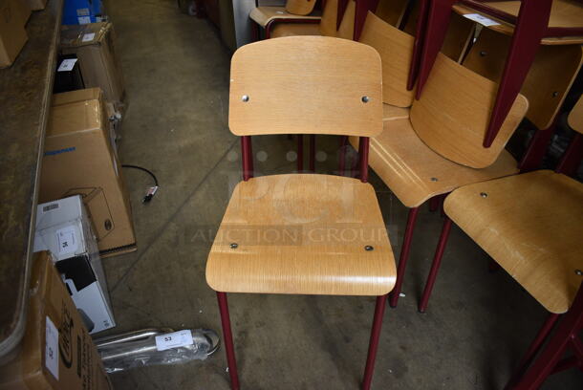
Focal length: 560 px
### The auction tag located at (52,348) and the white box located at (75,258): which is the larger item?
white box

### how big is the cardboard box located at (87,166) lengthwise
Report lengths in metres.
0.47

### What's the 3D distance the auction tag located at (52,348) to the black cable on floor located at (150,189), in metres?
1.03

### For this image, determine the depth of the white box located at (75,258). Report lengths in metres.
1.35

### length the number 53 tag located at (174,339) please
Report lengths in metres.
0.09

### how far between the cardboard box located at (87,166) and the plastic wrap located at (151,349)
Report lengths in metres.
0.53

